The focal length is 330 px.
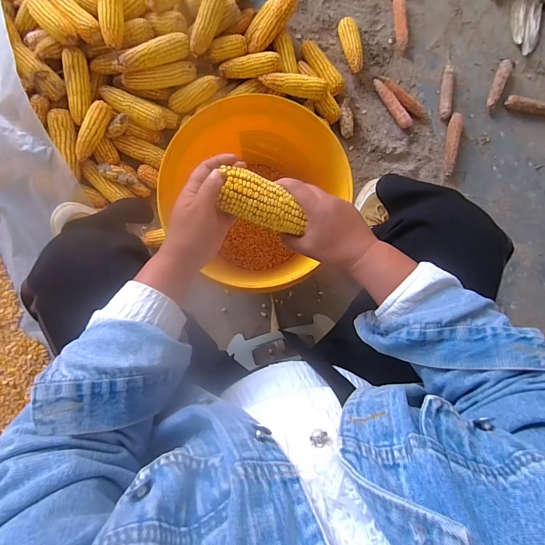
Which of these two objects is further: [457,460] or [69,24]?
[69,24]

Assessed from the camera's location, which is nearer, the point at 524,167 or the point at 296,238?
the point at 296,238

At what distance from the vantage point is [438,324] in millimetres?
336

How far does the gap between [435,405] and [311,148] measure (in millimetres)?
457

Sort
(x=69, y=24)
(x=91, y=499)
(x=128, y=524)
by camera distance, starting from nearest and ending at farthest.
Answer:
(x=128, y=524) → (x=91, y=499) → (x=69, y=24)

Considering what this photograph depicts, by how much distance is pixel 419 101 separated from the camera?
2.750ft

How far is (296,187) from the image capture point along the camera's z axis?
39.2 cm

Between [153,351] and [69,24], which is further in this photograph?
[69,24]

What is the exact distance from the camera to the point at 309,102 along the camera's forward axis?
0.81 meters

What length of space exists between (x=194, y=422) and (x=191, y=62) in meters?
0.77

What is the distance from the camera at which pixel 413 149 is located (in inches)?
33.50

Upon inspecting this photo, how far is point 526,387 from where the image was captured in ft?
0.98

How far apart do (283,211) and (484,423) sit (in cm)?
26.6

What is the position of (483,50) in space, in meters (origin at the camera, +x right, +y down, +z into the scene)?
(0.562, -0.595, 0.839)

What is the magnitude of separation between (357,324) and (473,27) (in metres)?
0.94

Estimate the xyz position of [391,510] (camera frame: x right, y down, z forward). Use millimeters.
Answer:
(60, 118, 181)

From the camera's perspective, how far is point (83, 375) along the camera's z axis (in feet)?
0.97

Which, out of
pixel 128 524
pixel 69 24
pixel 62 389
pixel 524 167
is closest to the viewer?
pixel 128 524

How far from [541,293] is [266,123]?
817 millimetres

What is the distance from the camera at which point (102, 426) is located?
29.3 cm

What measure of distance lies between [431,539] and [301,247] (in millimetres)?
295

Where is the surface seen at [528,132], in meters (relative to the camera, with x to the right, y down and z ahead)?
(0.676, -0.375, 0.853)

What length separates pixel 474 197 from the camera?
2.748 ft
